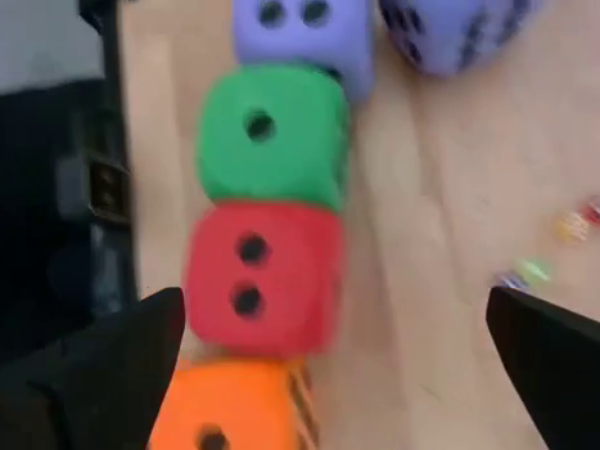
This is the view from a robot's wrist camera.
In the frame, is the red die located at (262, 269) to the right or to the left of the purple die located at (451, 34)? left
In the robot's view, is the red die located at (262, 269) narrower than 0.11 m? Yes.
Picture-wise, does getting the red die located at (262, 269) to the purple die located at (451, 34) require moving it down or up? up
